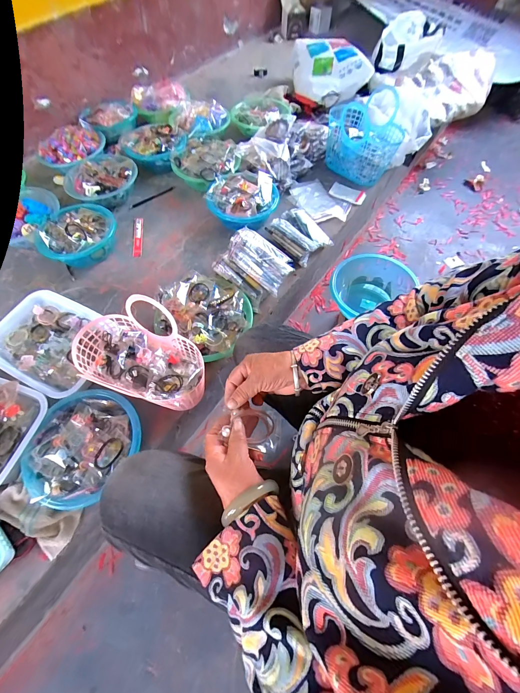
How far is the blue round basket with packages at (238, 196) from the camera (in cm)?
93.5
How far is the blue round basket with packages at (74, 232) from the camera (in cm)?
86.4
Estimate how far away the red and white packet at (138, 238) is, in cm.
93.6
